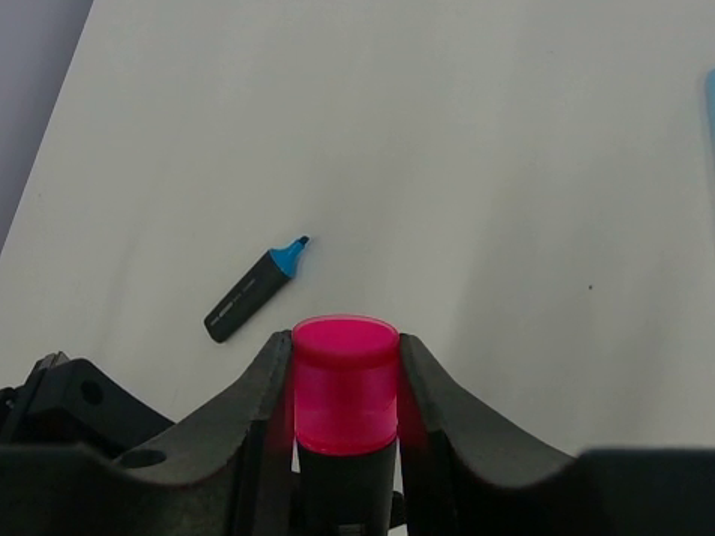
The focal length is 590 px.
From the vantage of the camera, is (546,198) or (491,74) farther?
(491,74)

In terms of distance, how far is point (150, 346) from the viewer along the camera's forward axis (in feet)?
1.486

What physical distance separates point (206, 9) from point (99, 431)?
1.520 feet

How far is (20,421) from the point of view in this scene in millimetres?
156

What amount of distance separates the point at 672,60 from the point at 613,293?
136 millimetres

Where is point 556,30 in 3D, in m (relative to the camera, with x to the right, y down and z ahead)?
(0.124, -0.147, 0.365)

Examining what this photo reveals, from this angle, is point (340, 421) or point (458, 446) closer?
point (458, 446)

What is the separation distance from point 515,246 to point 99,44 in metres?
0.485

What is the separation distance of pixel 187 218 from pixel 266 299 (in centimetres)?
11.6

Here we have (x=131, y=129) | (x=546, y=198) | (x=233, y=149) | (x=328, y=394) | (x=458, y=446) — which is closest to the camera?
(x=458, y=446)

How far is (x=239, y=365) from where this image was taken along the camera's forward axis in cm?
40.9

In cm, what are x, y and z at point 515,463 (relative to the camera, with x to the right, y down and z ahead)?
(1.9, 2.4, 7.1)

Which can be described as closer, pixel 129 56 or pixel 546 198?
pixel 546 198

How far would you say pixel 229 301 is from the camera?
41.0 centimetres

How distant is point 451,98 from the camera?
0.386 metres

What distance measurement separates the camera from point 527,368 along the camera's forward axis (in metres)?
0.320

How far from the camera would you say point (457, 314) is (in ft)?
1.135

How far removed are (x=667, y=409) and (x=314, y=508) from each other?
19.9 cm

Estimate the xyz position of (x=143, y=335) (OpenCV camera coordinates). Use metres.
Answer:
(-0.168, 0.053, 0.459)

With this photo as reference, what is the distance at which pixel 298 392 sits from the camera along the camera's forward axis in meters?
0.142

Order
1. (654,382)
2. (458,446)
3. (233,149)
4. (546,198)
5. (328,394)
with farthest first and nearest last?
1. (233,149)
2. (546,198)
3. (654,382)
4. (328,394)
5. (458,446)

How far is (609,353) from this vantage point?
30.3 centimetres

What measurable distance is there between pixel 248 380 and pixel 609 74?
315 millimetres
